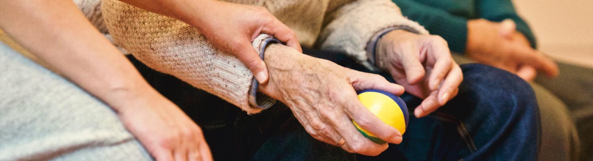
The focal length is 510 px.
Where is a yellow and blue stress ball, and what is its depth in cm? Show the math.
Location: (383, 110)
Endpoints: (361, 91), (405, 129)
Size in the image = √((405 − 361)² + (129 − 91)²) = 58 px
True size ≈ 6.2 cm
Depth = focal length × true size / size in the image = 510 × 6.2 / 58 = 54.5 cm
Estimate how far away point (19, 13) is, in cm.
47.9
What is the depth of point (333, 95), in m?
0.542
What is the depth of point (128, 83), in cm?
49.9
